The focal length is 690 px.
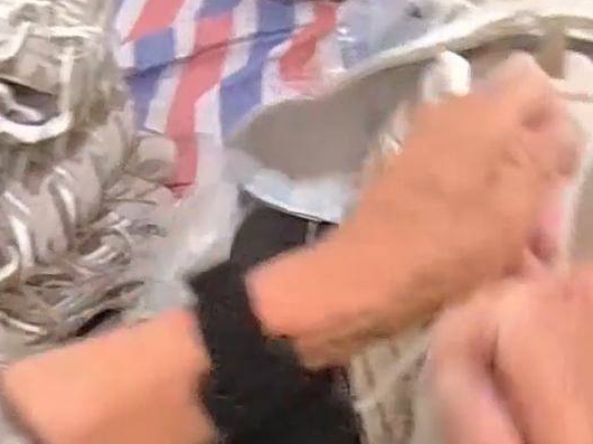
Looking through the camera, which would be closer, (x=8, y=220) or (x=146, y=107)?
(x=8, y=220)

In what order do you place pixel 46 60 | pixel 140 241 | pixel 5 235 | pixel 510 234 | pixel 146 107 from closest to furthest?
pixel 510 234 → pixel 46 60 → pixel 5 235 → pixel 140 241 → pixel 146 107

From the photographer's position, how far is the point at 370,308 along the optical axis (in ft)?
0.76

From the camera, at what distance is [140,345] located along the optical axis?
0.23 meters

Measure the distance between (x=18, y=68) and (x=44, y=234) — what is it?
0.19m

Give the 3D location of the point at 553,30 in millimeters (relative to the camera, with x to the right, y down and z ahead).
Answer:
(119, -88, 310)

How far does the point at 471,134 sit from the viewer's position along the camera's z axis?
238 mm

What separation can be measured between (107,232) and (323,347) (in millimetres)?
704

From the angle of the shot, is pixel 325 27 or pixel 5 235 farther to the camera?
pixel 325 27

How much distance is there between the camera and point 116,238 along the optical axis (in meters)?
0.91

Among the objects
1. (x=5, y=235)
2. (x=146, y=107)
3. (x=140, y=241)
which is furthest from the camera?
(x=146, y=107)

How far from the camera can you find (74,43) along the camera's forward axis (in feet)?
2.20

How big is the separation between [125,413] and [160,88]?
1155mm

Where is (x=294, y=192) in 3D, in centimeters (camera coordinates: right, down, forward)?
(-0.1, -1.8, 41.6)

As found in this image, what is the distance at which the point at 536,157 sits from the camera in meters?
0.26

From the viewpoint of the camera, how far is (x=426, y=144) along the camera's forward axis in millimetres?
242

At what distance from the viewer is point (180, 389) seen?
0.22 meters

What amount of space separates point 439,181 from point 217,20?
1.21m

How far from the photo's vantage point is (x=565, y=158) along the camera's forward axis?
266 millimetres

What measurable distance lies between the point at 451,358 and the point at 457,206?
0.06 metres

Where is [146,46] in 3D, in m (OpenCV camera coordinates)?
(-0.283, -0.331, 1.286)

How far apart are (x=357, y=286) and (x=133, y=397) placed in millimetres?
79

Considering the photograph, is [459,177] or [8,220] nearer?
[459,177]
